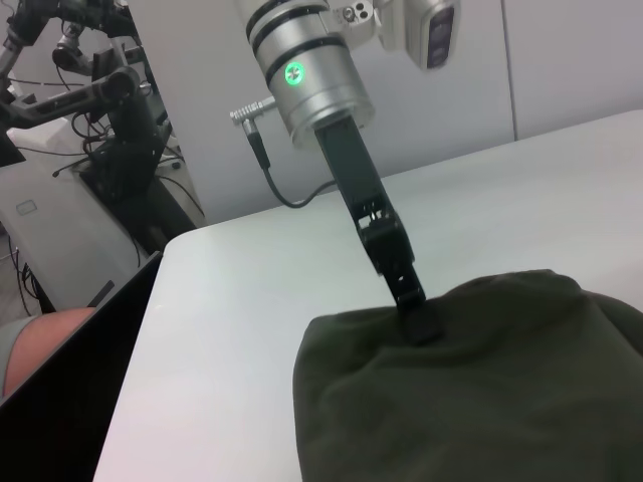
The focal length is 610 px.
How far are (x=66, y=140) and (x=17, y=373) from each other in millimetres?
879

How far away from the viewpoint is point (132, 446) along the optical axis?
0.400 m

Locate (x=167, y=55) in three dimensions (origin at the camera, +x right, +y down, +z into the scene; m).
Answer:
(-0.172, -0.202, 0.660)

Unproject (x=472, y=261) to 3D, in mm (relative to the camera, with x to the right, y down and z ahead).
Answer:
(120, 15, 504)

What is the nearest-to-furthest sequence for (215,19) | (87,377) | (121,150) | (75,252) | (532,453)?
(532,453)
(87,377)
(215,19)
(121,150)
(75,252)

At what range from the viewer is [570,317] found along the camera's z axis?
0.378 m

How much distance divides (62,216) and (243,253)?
1.138 m

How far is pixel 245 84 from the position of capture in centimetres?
68.5

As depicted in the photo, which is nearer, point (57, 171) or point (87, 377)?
point (87, 377)

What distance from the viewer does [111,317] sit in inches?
23.08

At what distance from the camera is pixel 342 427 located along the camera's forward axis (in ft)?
1.137

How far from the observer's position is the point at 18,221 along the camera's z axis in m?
1.573

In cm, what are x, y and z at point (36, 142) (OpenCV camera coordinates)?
(-71.7, -24.9, 151.5)

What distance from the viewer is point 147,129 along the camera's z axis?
4.567 ft

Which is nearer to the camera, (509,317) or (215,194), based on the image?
(509,317)

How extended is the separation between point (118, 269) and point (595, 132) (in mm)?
1336

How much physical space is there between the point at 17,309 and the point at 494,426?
1.725m

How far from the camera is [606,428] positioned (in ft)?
1.026

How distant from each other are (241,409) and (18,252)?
1.501m

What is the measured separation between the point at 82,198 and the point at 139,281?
1.067m

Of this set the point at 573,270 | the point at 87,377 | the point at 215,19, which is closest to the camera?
the point at 573,270

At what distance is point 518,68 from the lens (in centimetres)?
71.0

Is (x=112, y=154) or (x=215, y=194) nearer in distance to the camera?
(x=215, y=194)
